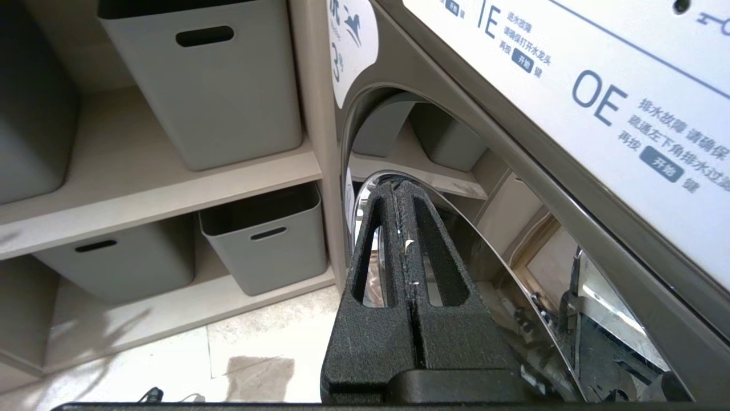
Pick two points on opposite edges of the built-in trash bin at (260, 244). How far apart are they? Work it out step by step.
True size ≈ 23.9 cm
Edge pixels: (218, 255), (322, 228)
Size in the image = sqrt((322 - 218)^2 + (255 - 228)^2) = 107 px
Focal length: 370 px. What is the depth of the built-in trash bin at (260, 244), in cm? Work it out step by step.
Distance = focal length * true size / size in the image = 370 * 23.9 / 107 = 82.6 cm
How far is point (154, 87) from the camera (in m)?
0.566
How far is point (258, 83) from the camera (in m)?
0.619
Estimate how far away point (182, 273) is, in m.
0.972
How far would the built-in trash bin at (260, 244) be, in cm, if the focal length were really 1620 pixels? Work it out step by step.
Distance = focal length * true size / size in the image = 1620 * 23.9 / 107 = 361.9 cm
